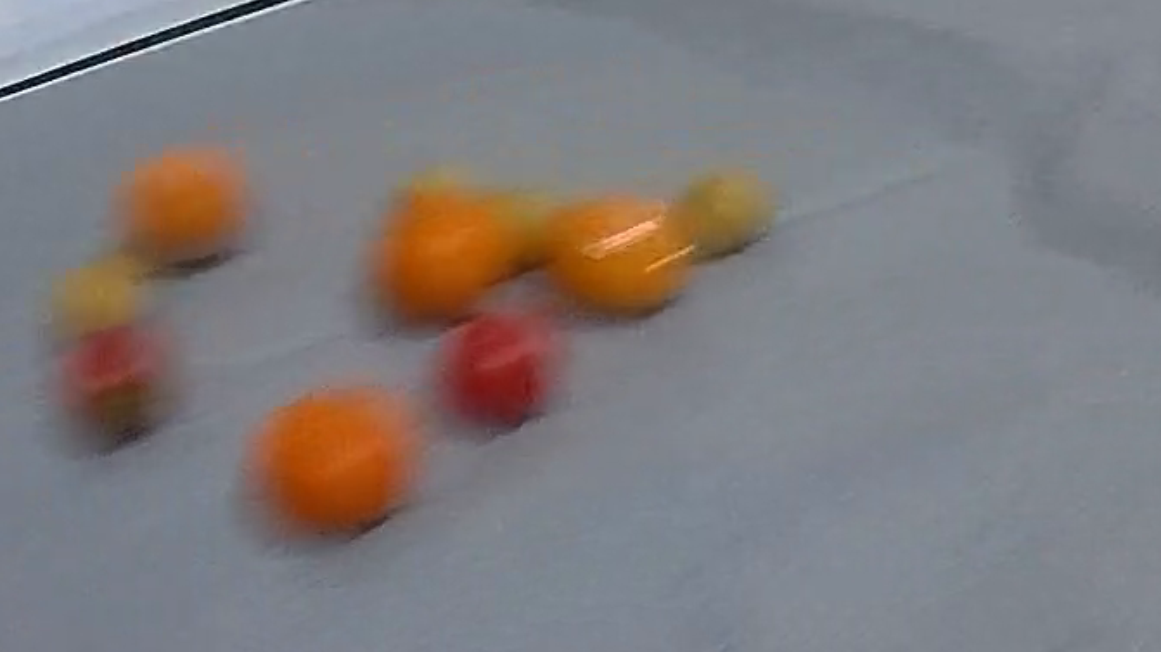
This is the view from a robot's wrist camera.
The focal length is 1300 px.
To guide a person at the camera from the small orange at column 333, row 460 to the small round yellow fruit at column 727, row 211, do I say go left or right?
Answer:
right
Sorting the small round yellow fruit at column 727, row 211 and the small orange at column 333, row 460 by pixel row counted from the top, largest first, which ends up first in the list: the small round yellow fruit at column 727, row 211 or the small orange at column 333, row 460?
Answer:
the small orange
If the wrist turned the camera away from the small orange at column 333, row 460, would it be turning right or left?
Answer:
right
